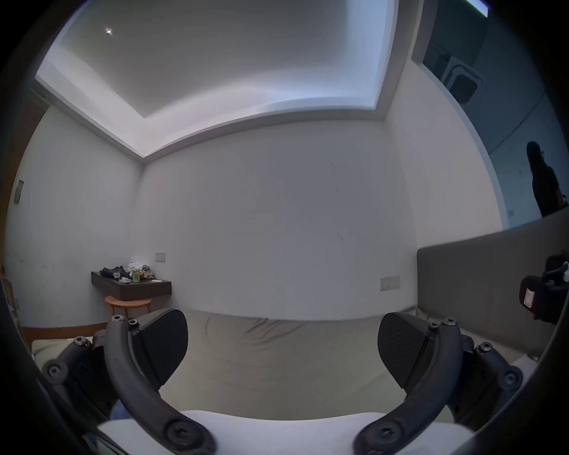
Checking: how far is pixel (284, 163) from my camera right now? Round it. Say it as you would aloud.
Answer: one hundred forty-seven centimetres
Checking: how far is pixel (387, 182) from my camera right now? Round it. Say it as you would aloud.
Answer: one hundred twenty-six centimetres
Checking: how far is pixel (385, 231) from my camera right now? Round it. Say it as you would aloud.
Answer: one hundred twenty centimetres
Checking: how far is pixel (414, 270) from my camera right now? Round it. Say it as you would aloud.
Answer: one hundred eight centimetres
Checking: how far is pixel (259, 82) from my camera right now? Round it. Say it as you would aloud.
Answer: one hundred thirty-six centimetres
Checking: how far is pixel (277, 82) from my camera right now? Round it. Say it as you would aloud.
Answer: one hundred thirty-eight centimetres
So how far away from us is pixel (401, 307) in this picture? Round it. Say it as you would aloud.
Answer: one hundred five centimetres
